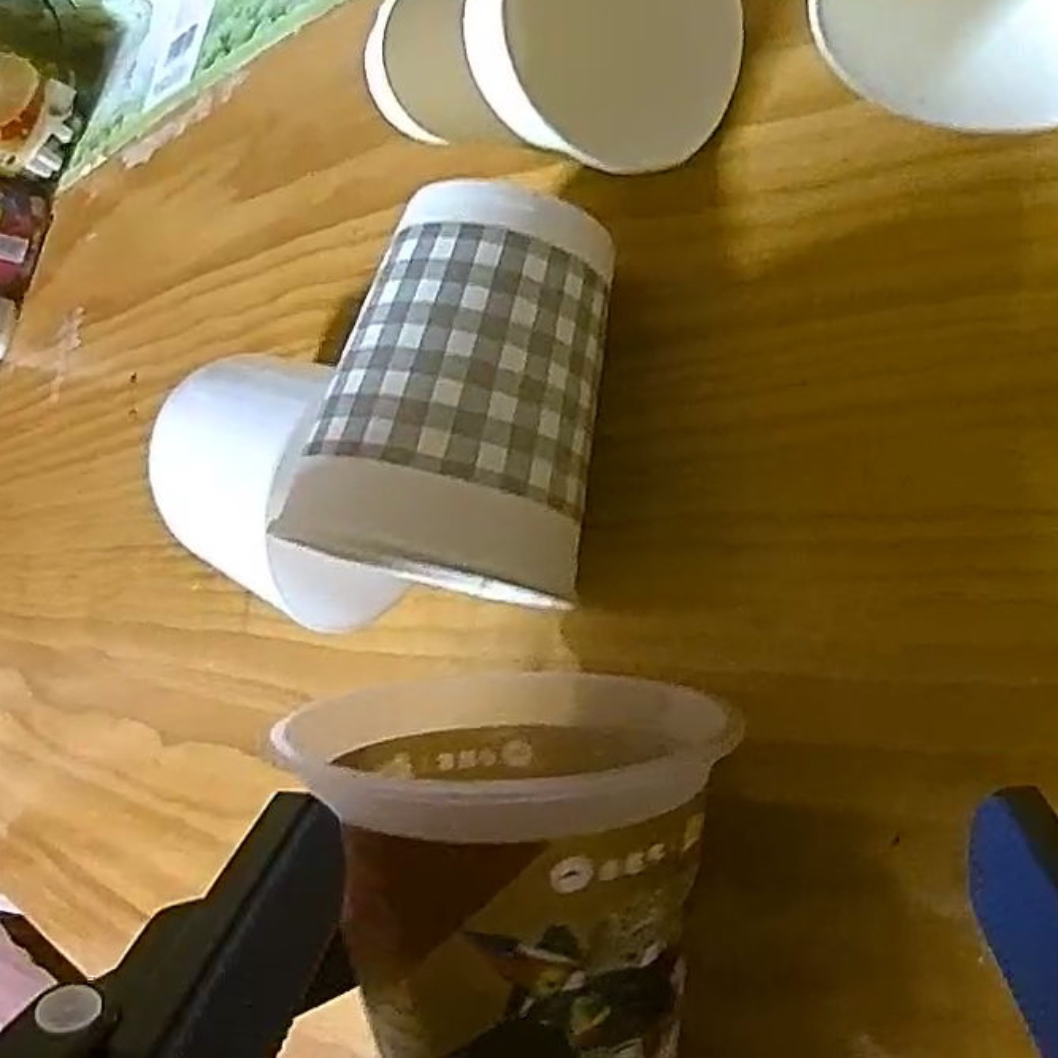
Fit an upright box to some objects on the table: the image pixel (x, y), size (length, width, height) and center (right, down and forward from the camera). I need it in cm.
- gray checkered paper cup: [449, 443]; [8.5, 4.3, 6.8]; [-0.5, -2.9, 21.0] cm

